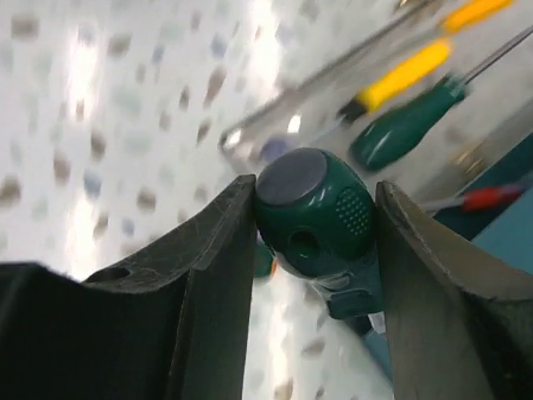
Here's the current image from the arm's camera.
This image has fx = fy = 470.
- sideways move to the green-handled screwdriver: 1.9 inches right.
- the green-handled screwdriver depth along approach from the jaw tips: 4.4 inches.
